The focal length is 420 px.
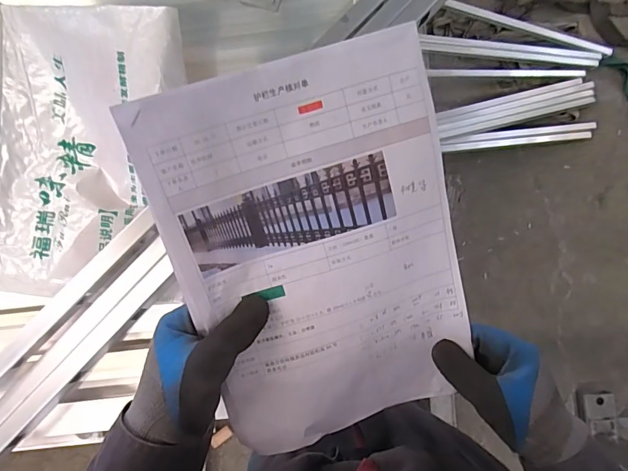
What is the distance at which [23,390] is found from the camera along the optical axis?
59.3 centimetres

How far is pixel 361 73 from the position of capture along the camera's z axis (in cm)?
29.7

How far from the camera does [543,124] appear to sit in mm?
1475

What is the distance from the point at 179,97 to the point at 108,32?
1.456 ft

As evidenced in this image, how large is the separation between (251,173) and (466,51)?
4.832 ft

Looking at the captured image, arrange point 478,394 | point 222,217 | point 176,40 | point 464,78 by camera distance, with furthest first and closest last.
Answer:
point 464,78, point 176,40, point 478,394, point 222,217

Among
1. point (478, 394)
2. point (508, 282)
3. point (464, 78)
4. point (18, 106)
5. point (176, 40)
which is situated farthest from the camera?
point (464, 78)

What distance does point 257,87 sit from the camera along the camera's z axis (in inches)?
11.27

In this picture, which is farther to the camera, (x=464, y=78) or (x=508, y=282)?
(x=464, y=78)

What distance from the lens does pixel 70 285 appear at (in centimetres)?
60.0

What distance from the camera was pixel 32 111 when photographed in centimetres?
68.1

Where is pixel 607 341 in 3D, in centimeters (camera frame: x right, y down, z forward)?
(92.7, 33.8, 131.6)

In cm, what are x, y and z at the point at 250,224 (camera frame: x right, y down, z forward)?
(-4.6, -0.7, 30.6)

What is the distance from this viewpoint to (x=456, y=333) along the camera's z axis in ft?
1.15

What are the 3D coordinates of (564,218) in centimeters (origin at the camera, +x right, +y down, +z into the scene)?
(82.7, -5.1, 140.5)

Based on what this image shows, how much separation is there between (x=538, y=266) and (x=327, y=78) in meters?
1.31

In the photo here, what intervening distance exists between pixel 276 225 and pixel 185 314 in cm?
9.5

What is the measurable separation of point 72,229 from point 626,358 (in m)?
1.55

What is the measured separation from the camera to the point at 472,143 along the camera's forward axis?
4.674 ft

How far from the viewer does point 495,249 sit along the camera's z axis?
54.73 inches

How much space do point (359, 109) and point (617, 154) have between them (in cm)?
156.1

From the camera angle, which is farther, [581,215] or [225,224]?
[581,215]

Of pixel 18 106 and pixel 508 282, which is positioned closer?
pixel 18 106
